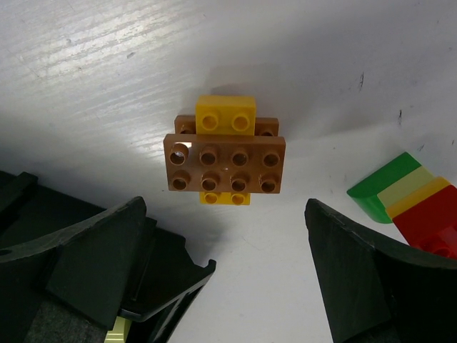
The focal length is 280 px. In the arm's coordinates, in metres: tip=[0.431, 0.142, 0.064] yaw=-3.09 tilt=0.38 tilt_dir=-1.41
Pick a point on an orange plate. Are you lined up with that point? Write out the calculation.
Orange plate: pixel (224, 163)
Spot straight below the gripper: (225, 194)
Error right in the picture ≈ -0.001 m
Error up in the picture ≈ 0.020 m
Picture right, in the arm's axes = (cos(yaw), sin(yaw)) = (cos(-3.09), sin(-3.09)) = (-0.999, -0.052)
Picture up, in the arm's axes = (-sin(yaw), cos(yaw)) = (0.052, -0.999)
Move = error right · picture right + error up · picture up = -0.001 · (-0.999, -0.052) + 0.020 · (0.052, -0.999) = (0.002, -0.020) m
Goal = tip + move = (0.431, 0.142) + (0.002, -0.020) = (0.433, 0.122) m
Distance to move = √(0.002² + (-0.020)²) = 0.02010 m
Lined up (within 0.02 m)? 0.02010 ≥ 0.02, so no
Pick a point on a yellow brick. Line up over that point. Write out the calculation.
Yellow brick: pixel (226, 113)
Spot straight below the gripper: (225, 194)
Error right in the picture ≈ 0.000 m
Error up in the picture ≈ 0.044 m
Picture right, in the arm's axes = (cos(yaw), sin(yaw)) = (cos(-3.09), sin(-3.09)) = (-0.999, -0.052)
Picture up, in the arm's axes = (-sin(yaw), cos(yaw)) = (0.052, -0.999)
Move = error right · picture right + error up · picture up = 0.000 · (-0.999, -0.052) + 0.044 · (0.052, -0.999) = (0.002, -0.044) m
Goal = tip + move = (0.431, 0.142) + (0.002, -0.044) = (0.433, 0.098) m
Distance to move = √(0.002² + (-0.044)²) = 0.044 m
Lined up already (within 0.02 m)? 0.044 ≥ 0.02, so no
